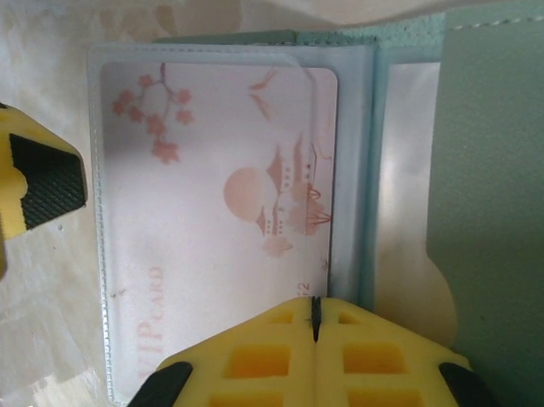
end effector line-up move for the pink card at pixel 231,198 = 2.0cm to the left, 2.8cm up
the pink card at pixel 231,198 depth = 8.9cm
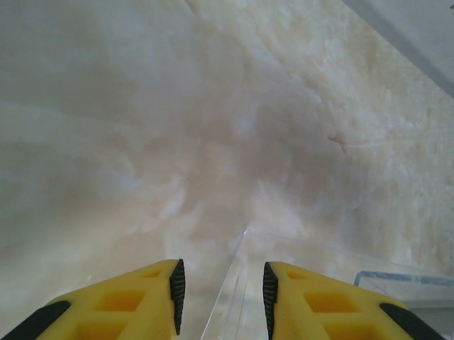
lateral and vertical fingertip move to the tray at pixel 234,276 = 0.6cm to the right, 4.9cm down
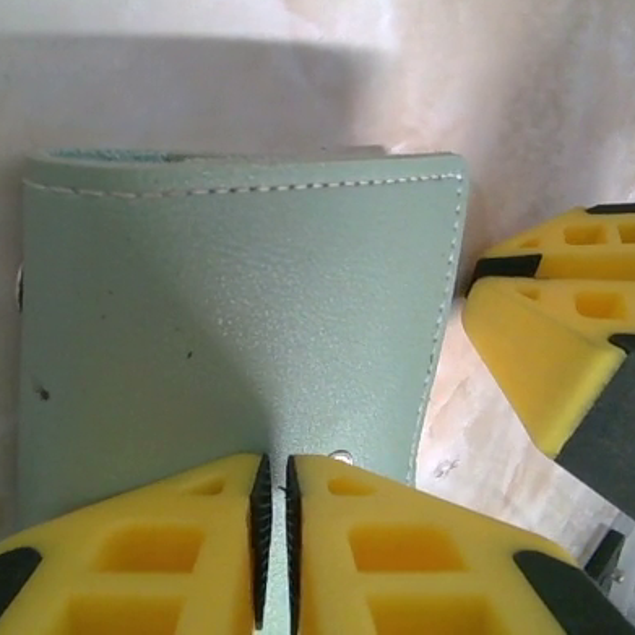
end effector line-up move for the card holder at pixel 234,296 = 0.5cm to the left, 3.2cm up
